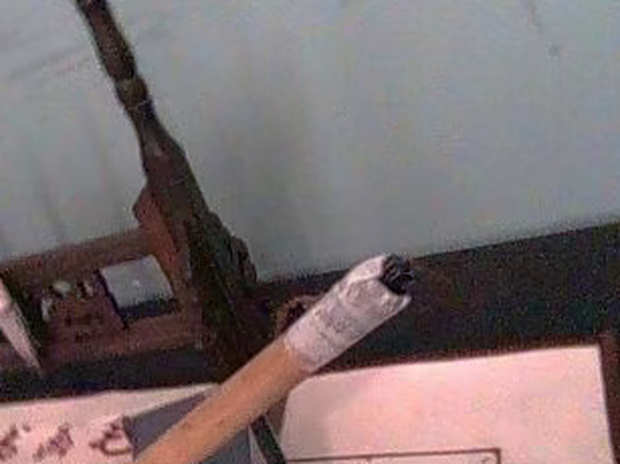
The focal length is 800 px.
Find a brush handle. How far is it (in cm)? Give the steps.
Position in the image: (225, 408)
Endpoints: (245, 363), (277, 405)
Size in the image = sqrt((277 - 245)**2 + (405 - 363)**2) = 53 px
Actual size ~ 1.4 cm
Distance from the camera = focal length * actual size / size in the image = 800 * 1.4 / 53 = 21.1 cm
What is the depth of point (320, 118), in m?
0.401
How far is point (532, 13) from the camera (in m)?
0.342
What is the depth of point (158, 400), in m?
0.406
